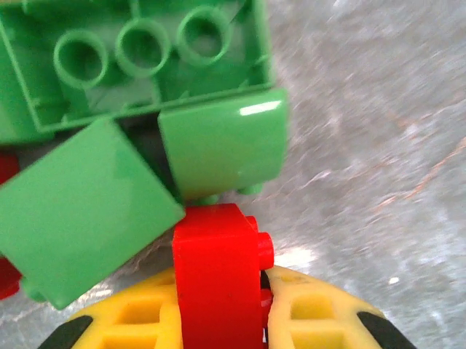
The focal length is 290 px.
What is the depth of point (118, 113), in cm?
6.9
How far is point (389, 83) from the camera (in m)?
0.12
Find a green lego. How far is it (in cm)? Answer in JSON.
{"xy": [80, 211], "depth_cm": 6.6}
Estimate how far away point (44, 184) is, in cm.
6.5
